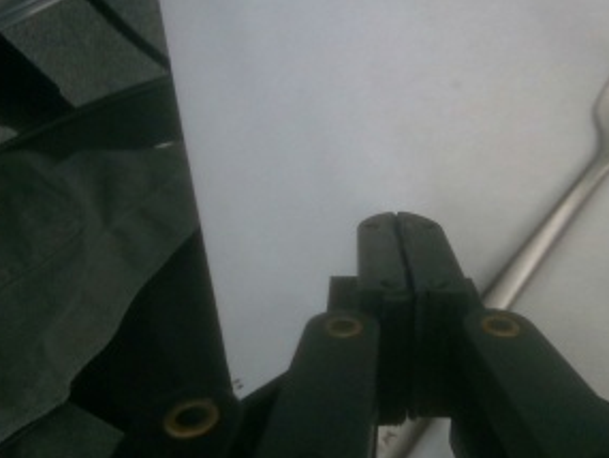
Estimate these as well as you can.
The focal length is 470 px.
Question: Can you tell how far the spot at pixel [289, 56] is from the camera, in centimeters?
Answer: The spot at pixel [289, 56] sits about 15.3 centimeters away.

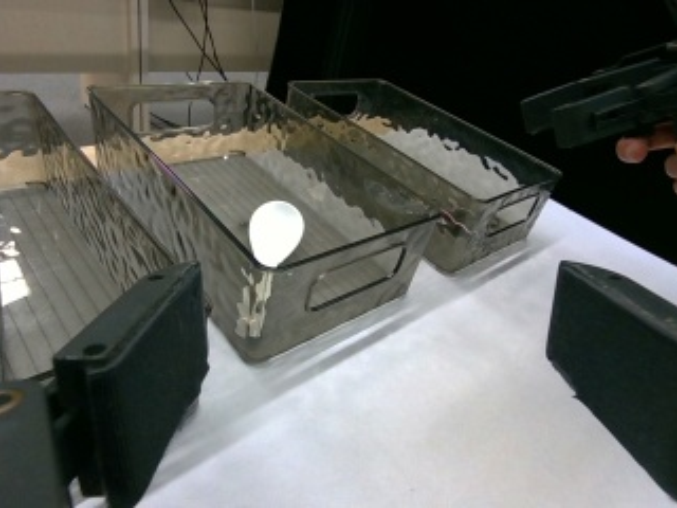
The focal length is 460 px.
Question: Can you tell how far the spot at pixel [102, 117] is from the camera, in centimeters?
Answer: The spot at pixel [102, 117] sits about 35.6 centimeters away.

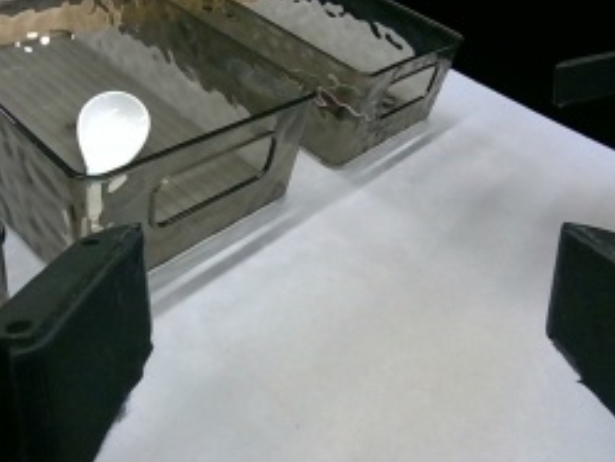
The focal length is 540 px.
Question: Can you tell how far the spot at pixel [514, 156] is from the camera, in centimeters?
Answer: The spot at pixel [514, 156] sits about 46.8 centimeters away.

